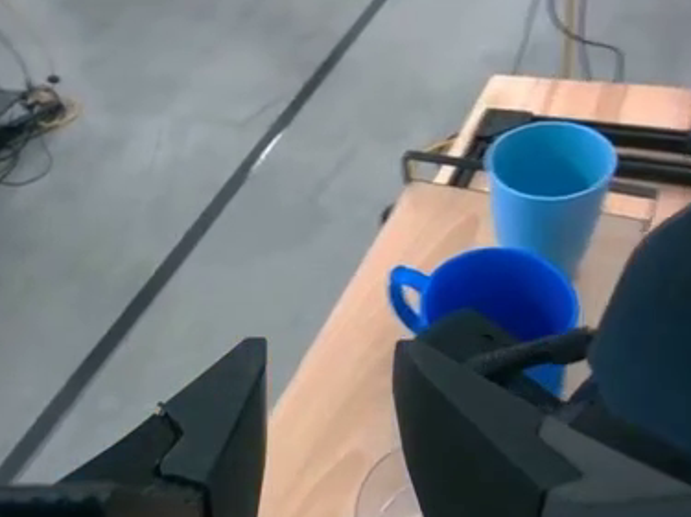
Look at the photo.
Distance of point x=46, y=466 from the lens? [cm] 155.2
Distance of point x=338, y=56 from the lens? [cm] 275.4
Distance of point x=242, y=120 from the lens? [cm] 255.5
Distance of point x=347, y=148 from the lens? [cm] 227.1
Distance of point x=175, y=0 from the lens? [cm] 360.7
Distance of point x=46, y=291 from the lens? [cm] 204.9
